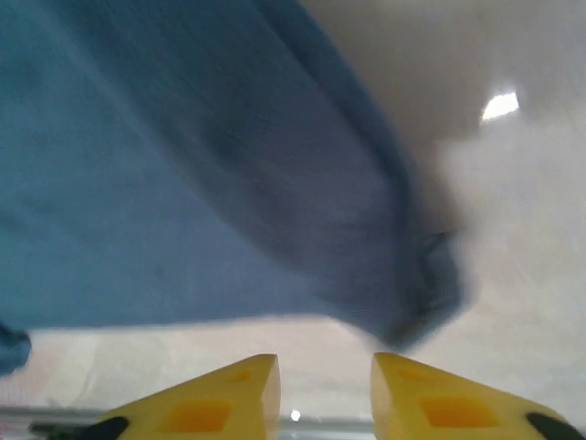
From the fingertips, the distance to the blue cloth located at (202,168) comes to 8 centimeters.
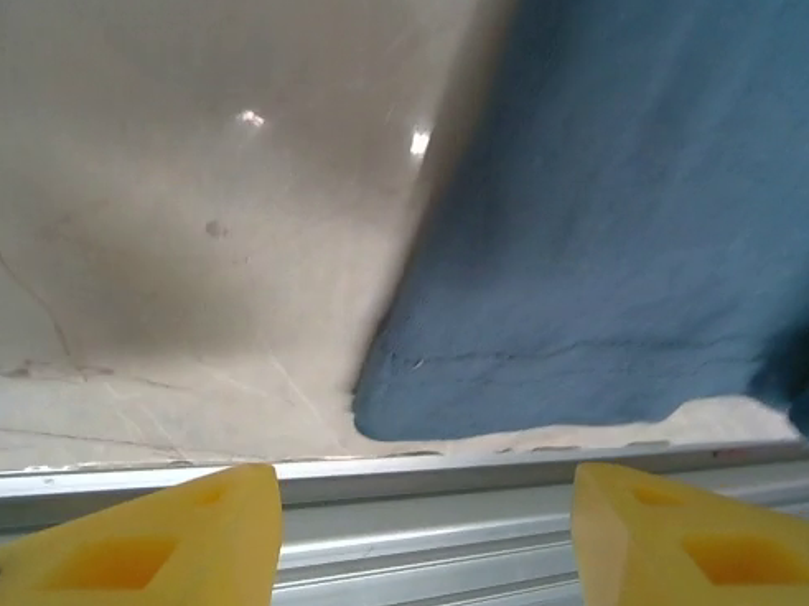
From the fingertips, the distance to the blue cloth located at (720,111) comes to 8 centimeters.
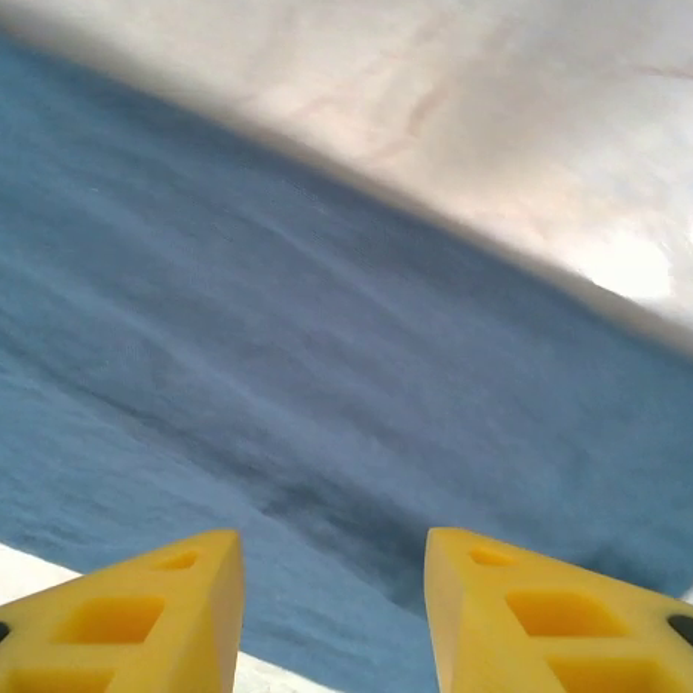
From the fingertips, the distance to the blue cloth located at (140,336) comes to 11 centimeters.
